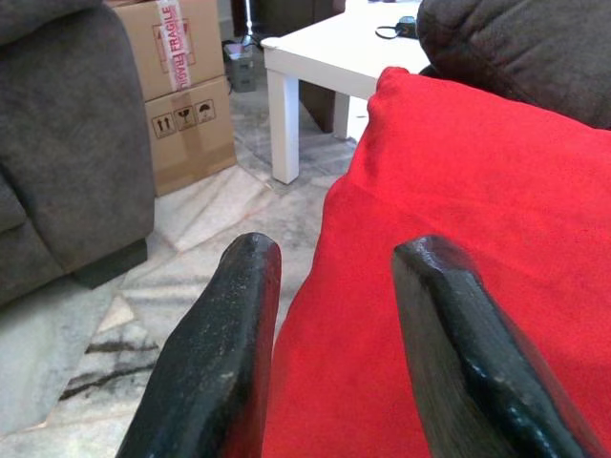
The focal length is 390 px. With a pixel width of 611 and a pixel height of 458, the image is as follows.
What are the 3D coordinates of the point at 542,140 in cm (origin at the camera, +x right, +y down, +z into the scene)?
(14.9, -5.6, 24.6)

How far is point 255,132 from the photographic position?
1.149 meters

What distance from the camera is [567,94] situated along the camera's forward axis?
262 millimetres

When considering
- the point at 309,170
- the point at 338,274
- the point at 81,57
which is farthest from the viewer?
the point at 309,170

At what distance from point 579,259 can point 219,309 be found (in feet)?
0.704

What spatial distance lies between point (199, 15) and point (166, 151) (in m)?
0.290

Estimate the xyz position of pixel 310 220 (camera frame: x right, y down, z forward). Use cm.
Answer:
(0.3, -1.6, 88.6)

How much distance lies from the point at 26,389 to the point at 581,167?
0.761 m

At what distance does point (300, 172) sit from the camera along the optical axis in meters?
1.012

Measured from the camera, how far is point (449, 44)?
12.40 inches

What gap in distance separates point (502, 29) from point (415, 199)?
0.143 m

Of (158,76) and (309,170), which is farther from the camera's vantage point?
(309,170)

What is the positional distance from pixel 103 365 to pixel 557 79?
27.81 inches

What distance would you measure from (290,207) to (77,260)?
44.9 cm

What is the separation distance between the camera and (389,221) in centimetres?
27.6

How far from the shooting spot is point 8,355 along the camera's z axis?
2.077 feet

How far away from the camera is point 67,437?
0.551 metres

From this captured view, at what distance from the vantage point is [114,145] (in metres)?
0.587

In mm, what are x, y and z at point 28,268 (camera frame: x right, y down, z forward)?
(-442, 64, 603)

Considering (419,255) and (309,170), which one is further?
(309,170)

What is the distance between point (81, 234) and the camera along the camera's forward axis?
0.626 metres

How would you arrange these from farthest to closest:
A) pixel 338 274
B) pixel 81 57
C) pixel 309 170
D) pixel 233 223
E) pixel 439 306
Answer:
pixel 309 170 > pixel 233 223 > pixel 81 57 > pixel 338 274 > pixel 439 306

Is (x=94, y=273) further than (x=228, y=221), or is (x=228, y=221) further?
(x=228, y=221)
